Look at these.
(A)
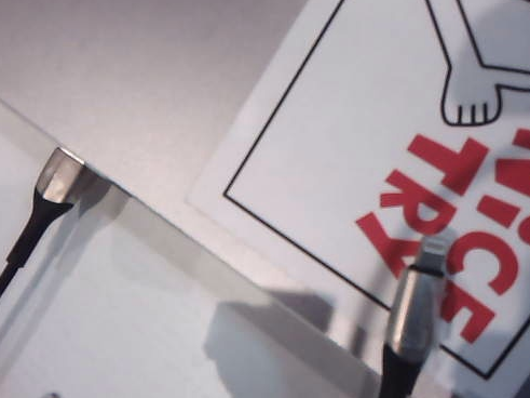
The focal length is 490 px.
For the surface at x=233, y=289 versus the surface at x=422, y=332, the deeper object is the surface at x=233, y=289.
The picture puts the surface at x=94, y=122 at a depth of 0.15 m.
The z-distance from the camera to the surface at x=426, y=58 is 0.12 m.
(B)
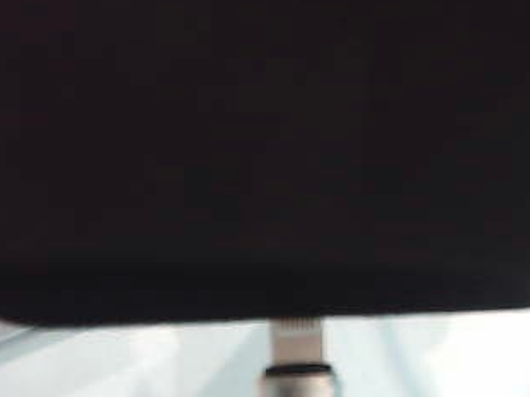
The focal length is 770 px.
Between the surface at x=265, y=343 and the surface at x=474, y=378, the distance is 0.08 m.
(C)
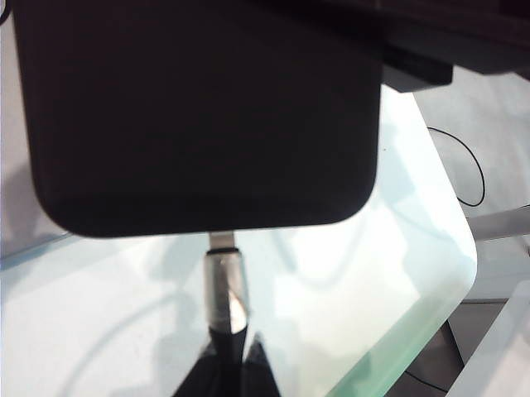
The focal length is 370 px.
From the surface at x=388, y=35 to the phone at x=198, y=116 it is 0.05 m.
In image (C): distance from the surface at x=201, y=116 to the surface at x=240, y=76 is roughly 0.01 m
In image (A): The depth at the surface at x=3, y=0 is 0.17 m.
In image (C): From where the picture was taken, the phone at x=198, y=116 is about 0.08 m away.
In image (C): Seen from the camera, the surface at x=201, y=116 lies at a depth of 0.08 m.
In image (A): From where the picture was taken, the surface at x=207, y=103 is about 0.13 m away.
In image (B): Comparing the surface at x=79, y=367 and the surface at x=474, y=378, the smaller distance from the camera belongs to the surface at x=79, y=367.
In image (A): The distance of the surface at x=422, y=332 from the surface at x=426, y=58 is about 0.06 m.
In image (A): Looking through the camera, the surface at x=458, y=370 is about 0.10 m away.
